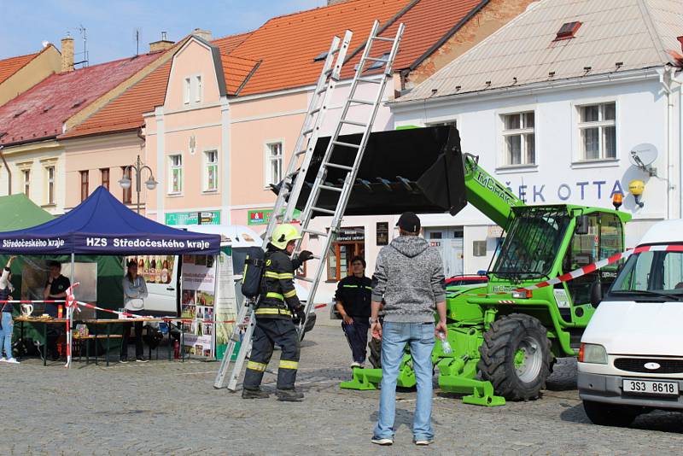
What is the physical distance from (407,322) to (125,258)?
508 inches

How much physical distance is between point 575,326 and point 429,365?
4.86 metres

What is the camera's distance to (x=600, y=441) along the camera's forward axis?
9.70m

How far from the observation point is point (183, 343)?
61.1ft

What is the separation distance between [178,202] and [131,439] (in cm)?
3293

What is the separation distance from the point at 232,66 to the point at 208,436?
31785 mm

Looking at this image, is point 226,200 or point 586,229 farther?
point 226,200

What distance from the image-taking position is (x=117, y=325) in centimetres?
1950

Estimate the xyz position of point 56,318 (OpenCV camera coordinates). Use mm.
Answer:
(-4742, 1500, 18453)

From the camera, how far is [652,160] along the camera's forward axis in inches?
1054

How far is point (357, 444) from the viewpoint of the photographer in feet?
31.2

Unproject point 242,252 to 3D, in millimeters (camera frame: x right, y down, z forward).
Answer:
(-1990, 491, 22359)

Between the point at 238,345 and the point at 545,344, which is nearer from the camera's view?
the point at 545,344

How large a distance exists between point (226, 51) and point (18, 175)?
1170 centimetres

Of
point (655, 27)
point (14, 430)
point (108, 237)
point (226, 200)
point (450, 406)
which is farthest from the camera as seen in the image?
point (226, 200)

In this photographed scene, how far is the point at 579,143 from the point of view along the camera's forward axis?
1147 inches

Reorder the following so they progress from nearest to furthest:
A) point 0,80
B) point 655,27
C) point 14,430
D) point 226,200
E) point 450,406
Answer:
point 14,430, point 450,406, point 655,27, point 226,200, point 0,80

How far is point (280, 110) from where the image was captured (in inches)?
1478

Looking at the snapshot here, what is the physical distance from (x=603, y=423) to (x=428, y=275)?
258 cm

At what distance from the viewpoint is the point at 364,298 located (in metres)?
15.0

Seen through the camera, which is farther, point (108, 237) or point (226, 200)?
point (226, 200)

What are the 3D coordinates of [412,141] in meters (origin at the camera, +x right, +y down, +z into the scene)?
(0.87, -1.05, 13.45)

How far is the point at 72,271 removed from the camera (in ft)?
57.0
